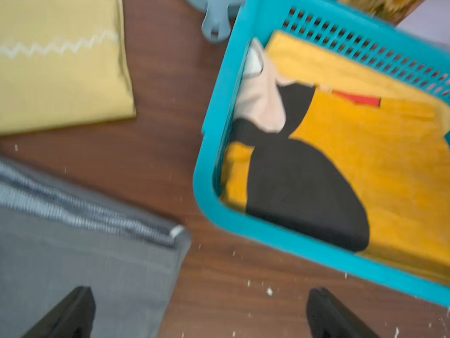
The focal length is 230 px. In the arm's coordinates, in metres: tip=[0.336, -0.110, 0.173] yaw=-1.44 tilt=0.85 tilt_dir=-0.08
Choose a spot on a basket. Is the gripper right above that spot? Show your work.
Basket: at (300, 239)
Where the gripper would land: (166, 258)
Offset right in the image ~ 0.086 m
Offset up in the image ~ 0.015 m
Image right, in the arm's axes = (cos(yaw), sin(yaw)) = (cos(-1.44), sin(-1.44)) = (0.130, -0.991)
Image up, in the arm's axes = (-sin(yaw), cos(yaw)) = (0.991, 0.130)
Move = offset right * image right + offset up * image up = 0.086 * (0.130, -0.991) + 0.015 * (0.991, 0.130) = (0.026, -0.083) m
New position = tip + move = (0.336, -0.110) + (0.026, -0.083) = (0.362, -0.193) m
Distance to move = sqrt(0.026**2 + (-0.083)**2) = 0.087 m
Lined up (within 0.02 m)? 0.087 >= 0.02, so no
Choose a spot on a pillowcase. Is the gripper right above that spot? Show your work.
Pillowcase: at (390, 169)
Where the gripper would land: (166, 258)
Offset right in the image ~ 0.259 m
Offset up in the image ~ 0.089 m
Image right, in the arm's axes = (cos(yaw), sin(yaw)) = (cos(-1.44), sin(-1.44)) = (0.130, -0.991)
Image up, in the arm's axes = (-sin(yaw), cos(yaw)) = (0.991, 0.130)
Move = offset right * image right + offset up * image up = 0.259 * (0.130, -0.991) + 0.089 * (0.991, 0.130) = (0.122, -0.245) m
New position = tip + move = (0.336, -0.110) + (0.122, -0.245) = (0.458, -0.355) m
Distance to move = sqrt(0.122**2 + (-0.245)**2) = 0.274 m
Lined up (within 0.02 m)? 0.274 >= 0.02, so no
